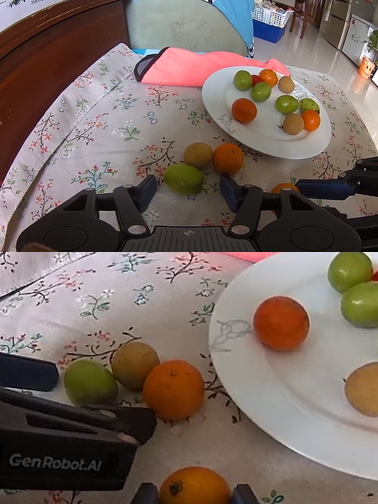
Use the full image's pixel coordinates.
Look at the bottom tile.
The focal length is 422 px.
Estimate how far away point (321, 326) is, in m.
0.248
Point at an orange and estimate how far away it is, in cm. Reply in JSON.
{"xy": [173, 387], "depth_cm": 20.7}
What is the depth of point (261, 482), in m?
0.188
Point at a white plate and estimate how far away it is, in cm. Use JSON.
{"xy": [317, 437], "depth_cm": 18.6}
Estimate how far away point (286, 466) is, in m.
0.191
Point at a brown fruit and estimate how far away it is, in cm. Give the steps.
Location: (135, 364)
Endpoints: (119, 383), (146, 342)
Size in pixels = sqrt((146 - 119)^2 + (383 - 342)^2) = 49 px
Physical size ≈ 2.7 cm
Depth = focal length * physical size / size in pixels = 422 * 2.7 / 49 = 23.3 cm
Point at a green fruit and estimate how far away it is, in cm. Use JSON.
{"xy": [89, 381], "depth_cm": 22.0}
